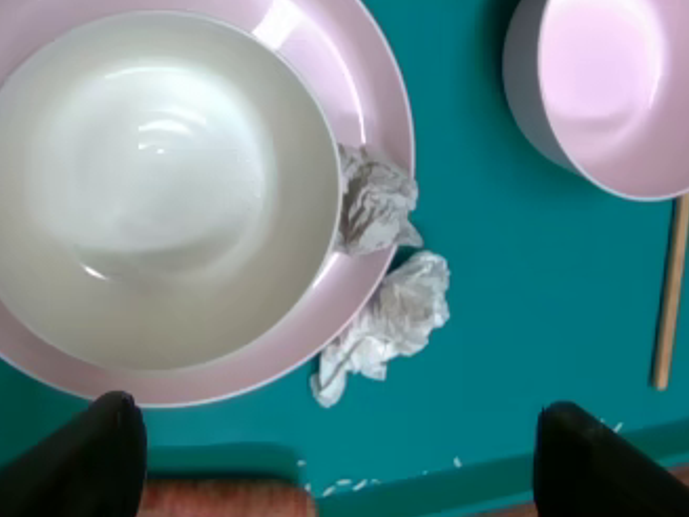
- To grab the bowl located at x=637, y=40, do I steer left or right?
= right
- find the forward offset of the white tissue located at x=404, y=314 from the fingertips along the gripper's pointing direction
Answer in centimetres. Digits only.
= 15.2
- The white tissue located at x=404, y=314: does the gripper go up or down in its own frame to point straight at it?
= down
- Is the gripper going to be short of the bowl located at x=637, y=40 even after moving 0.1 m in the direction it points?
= yep
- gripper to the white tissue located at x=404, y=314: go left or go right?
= right
